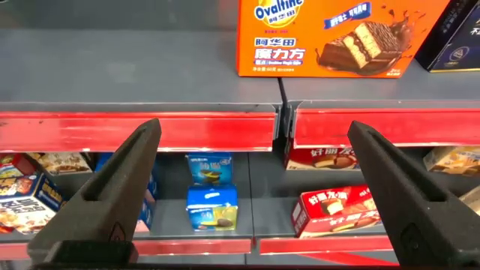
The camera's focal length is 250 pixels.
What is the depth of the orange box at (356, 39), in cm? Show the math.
Actual size ≈ 17.8 cm
Endpoints: (238, 39), (424, 39)
Size in pixels = 424 - 238 = 186 px
Distance = focal length * actual size / size in pixels = 250 * 17.8 / 186 = 23.9 cm
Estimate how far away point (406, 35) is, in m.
0.23
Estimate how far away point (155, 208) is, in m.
0.59
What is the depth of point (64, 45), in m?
0.30
